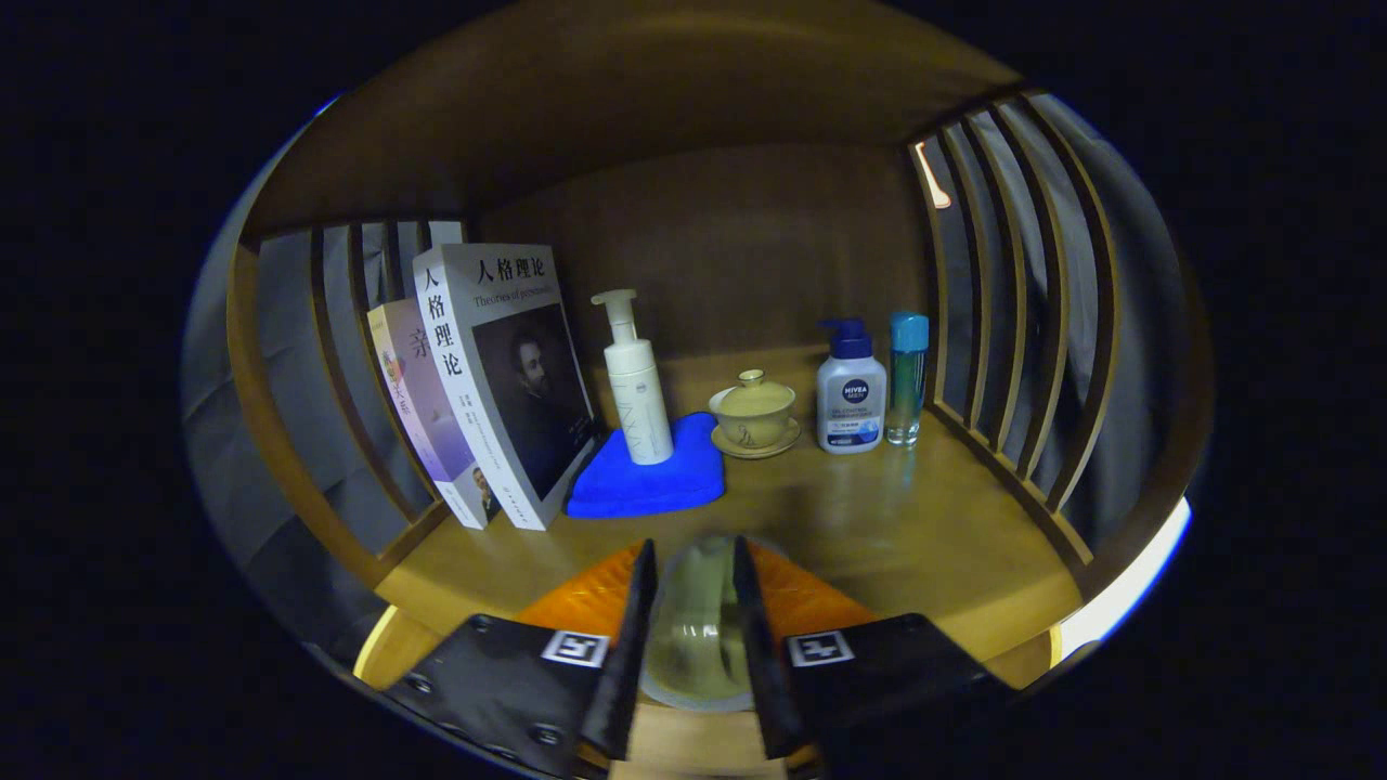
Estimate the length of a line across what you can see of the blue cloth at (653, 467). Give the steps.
True size ≈ 13.2 cm
Opposite edges: (574, 484), (721, 454)
Apparent size = √((721 - 574)² + (484 - 454)²) = 150 px
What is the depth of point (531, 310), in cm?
28.5
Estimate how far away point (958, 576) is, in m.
0.152
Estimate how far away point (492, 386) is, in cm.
22.8
